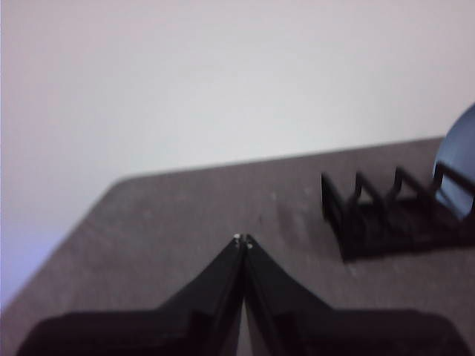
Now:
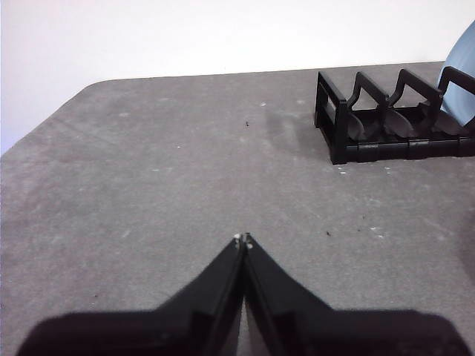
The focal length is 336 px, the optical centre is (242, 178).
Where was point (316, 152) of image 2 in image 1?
[327, 249]
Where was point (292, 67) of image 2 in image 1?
[297, 152]
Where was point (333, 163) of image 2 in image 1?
[344, 261]
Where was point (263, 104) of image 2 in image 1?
[274, 195]
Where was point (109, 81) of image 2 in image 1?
[132, 178]
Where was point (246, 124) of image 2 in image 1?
[260, 219]
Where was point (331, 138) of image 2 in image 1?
[339, 236]
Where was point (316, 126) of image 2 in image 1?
[324, 220]
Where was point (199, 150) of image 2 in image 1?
hidden
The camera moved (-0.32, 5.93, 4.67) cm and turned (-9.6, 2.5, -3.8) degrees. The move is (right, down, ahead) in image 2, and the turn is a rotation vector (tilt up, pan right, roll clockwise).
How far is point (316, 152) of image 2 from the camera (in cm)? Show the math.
Same point in image 1: (327, 249)
Lens distortion: small
With the camera's turn undone = (327, 249) rotated by (9.6, -2.5, 3.8) degrees = (307, 196)
Shift in y = 196 - 152 = 44 px
Pixels from centre = 196 - 178 = 18 px
Depth = (focal length * move down - pixels from centre * move ahead) / shift = (336 * 5.93 - 18 * 4.67) / 44 = (1992.48 - 84.06) / 44 = 1908.42 / 44 = 43.4 cm
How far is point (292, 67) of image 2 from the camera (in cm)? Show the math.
Same point in image 1: (297, 152)
Lens distortion: small
With the camera's turn undone = (297, 152) rotated by (9.6, -2.5, 3.8) degrees = (287, 98)
Shift in y = 98 - 67 = 31 px
Pixels from centre = 98 - 178 = -80 px
Depth = (focal length * move down - pixels from centre * move ahead) / shift = (336 * 5.93 - (-80) * 4.67) / 31 = (1992.48 - (-373.6)) / 31 = 2366.08 / 31 = 76.3 cm
